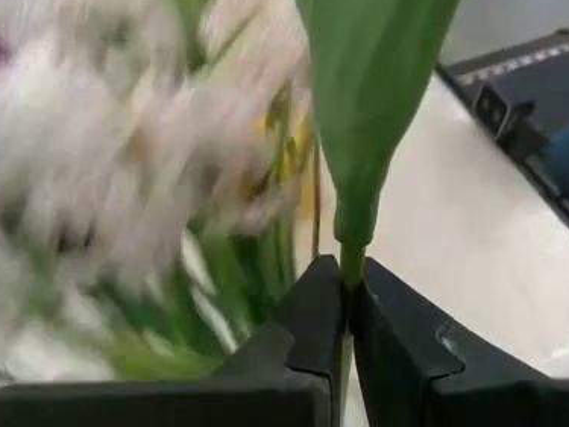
Input: What is the depth value of the leaf near (384,55)?
Output: 7.6 cm
Input: How much distance separates the camera from the point at (407,46)?
Output: 7.5 cm
Input: How far away does the point at (390,365) sit from the point where this was shot?
Output: 7.3 cm
Input: Is the point at (496,365) in excess of 5 cm from the lens?
Output: Yes
